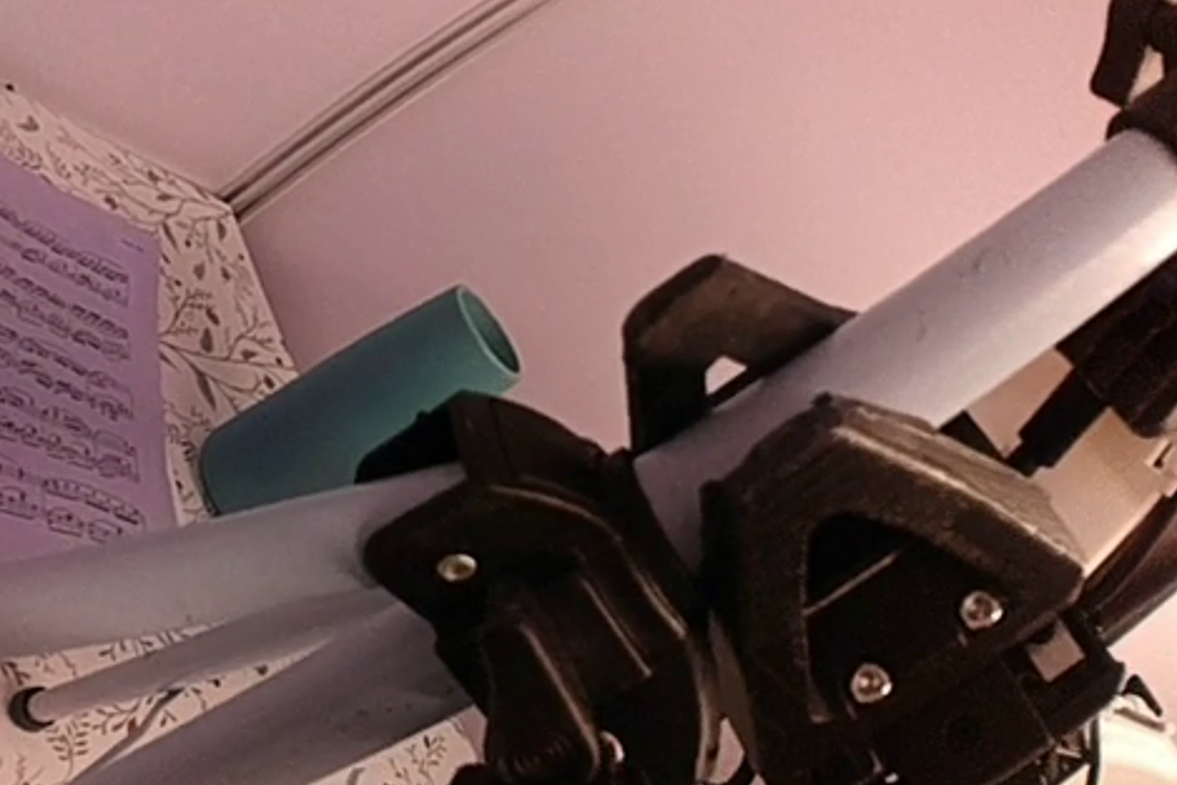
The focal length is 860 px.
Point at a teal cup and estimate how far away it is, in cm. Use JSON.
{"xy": [294, 445], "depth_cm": 51.8}
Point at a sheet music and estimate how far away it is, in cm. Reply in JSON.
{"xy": [16, 420], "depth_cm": 40.0}
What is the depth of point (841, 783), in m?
0.128
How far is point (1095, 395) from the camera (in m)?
0.141
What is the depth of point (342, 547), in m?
0.096
